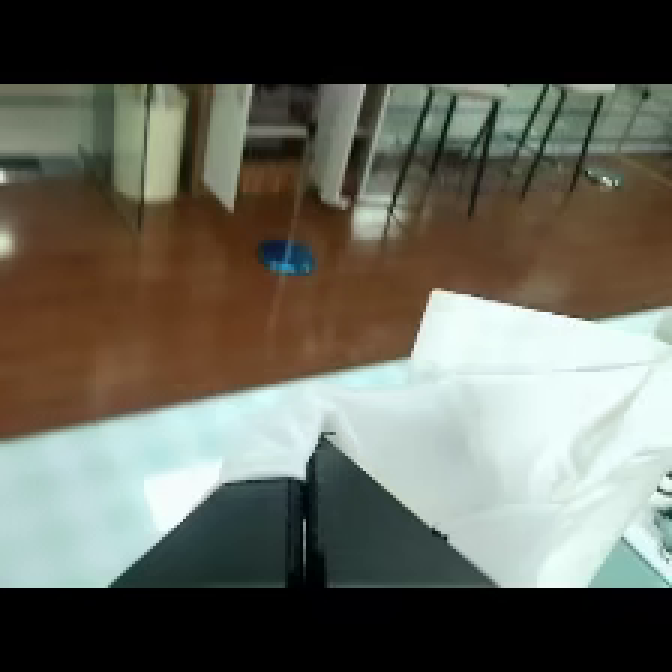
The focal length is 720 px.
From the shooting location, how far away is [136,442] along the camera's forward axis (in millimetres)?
953

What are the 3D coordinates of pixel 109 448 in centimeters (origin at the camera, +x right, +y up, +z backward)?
(-26.4, -13.1, -93.4)

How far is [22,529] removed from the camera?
815 mm

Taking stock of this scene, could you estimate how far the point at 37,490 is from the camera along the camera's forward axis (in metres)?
0.859

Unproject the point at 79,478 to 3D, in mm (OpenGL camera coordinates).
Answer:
(-288, -161, -887)

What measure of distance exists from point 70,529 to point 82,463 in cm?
10.2

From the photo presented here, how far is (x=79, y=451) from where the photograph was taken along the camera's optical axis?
0.920 m

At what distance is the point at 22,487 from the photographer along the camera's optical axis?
85.9cm

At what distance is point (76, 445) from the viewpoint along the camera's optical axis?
3.042ft

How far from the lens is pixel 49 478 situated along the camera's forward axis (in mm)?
878

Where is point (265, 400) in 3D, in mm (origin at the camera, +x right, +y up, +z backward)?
(-71, -79, -1079)

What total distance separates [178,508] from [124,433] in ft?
0.466

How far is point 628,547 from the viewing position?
0.993 meters

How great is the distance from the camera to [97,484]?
2.907 ft
